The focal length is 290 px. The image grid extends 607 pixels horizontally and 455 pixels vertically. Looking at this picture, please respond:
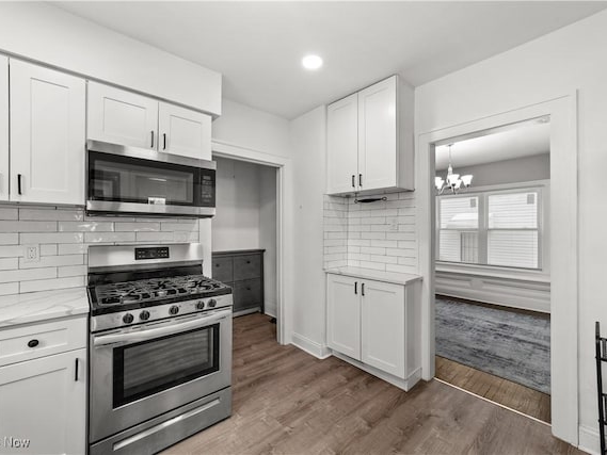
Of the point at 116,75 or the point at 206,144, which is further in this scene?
the point at 206,144

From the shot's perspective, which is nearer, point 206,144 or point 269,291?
point 206,144

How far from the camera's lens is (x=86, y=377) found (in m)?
1.63

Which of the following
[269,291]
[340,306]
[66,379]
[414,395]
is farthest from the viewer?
[269,291]

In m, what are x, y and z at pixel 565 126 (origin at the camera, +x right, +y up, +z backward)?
(1.73, 0.67, -1.84)

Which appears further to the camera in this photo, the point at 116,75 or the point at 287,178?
the point at 287,178

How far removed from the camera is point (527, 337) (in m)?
3.59

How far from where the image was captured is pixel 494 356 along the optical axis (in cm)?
307

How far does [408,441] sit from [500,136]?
157 inches

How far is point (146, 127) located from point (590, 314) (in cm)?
326

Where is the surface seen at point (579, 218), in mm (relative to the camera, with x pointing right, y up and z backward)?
(1778, 54, -1791)

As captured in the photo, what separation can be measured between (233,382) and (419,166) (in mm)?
2599

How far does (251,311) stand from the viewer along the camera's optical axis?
4581mm

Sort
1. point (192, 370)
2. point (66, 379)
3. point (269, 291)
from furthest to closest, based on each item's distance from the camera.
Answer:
point (269, 291) > point (192, 370) > point (66, 379)

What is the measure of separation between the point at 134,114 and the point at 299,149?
177cm

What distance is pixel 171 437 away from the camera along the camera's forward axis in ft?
6.04

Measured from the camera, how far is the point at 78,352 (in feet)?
5.31

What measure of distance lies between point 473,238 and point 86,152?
603 cm

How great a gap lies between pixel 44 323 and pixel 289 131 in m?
2.88

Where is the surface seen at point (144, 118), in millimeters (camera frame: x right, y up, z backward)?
(-1164, 799, -2143)

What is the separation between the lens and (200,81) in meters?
2.39

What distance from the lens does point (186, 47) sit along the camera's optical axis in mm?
2170

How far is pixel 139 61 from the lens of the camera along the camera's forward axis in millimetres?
2111
